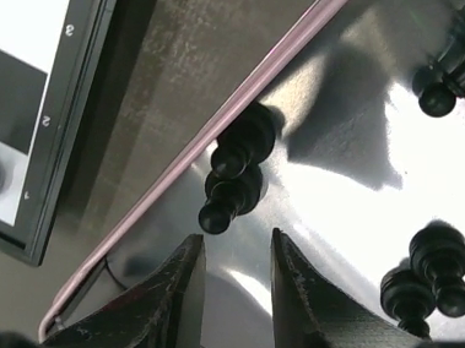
### What is the depth value of the tiny black pawn at pixel (x=234, y=197)? Tell me briefly.
Looks like 16.8 cm.

